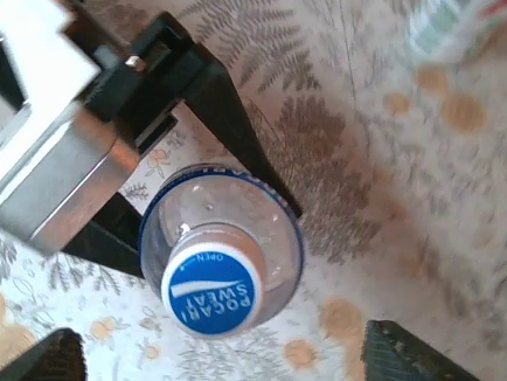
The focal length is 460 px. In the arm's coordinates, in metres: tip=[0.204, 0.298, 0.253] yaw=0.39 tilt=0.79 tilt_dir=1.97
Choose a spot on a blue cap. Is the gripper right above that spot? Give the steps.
Blue cap: pixel (212, 290)
Spot straight below the gripper: (225, 347)
Error right in the image ~ -0.004 m
Error up in the image ~ 0.015 m
Image right, in the arm's axes = (cos(yaw), sin(yaw)) = (cos(0.39), sin(0.39)) = (0.925, 0.380)
Image up, in the arm's axes = (-sin(yaw), cos(yaw)) = (-0.380, 0.925)
Move = error right * image right + error up * image up = -0.004 * (0.925, 0.380) + 0.015 * (-0.380, 0.925) = (-0.009, 0.012) m
Goal = tip + move = (0.204, 0.298) + (-0.009, 0.012) = (0.195, 0.310) m
Length of the move = sqrt((-0.009)**2 + 0.012**2) = 0.015 m
Lined up (within 0.02 m)? 0.015 < 0.02, so yes
